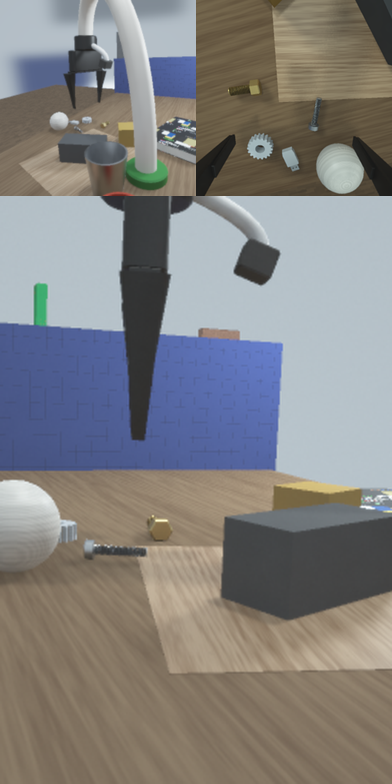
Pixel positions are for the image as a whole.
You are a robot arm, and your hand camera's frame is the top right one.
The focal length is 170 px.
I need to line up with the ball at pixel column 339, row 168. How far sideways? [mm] right: 55
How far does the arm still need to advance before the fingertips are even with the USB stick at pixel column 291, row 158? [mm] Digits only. 84
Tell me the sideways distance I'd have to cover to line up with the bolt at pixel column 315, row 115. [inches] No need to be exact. right: 1
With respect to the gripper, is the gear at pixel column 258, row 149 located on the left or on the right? left
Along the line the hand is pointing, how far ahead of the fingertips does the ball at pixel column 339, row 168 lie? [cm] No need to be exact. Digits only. 4
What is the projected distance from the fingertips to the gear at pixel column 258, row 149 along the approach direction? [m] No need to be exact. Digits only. 0.08
